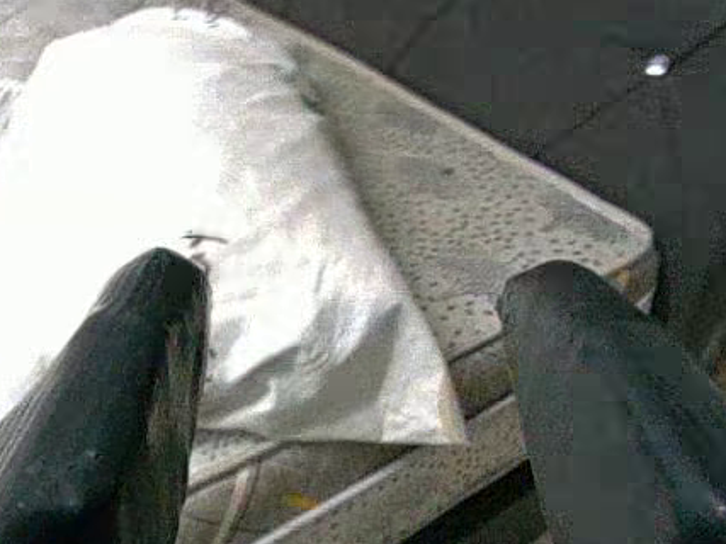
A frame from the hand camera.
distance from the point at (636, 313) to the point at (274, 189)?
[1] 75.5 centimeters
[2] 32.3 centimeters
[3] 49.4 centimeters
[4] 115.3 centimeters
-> [3] 49.4 centimeters
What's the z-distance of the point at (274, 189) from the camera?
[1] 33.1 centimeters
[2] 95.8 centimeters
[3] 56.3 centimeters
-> [3] 56.3 centimeters
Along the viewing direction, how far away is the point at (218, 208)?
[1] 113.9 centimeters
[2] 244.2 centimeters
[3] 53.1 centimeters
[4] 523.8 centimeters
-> [3] 53.1 centimeters
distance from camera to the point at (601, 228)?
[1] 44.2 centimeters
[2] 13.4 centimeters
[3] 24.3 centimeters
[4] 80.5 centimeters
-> [4] 80.5 centimeters
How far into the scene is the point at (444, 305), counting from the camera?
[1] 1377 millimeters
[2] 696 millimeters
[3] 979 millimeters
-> [2] 696 millimeters
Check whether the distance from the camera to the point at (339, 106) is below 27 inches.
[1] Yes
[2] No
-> [2] No
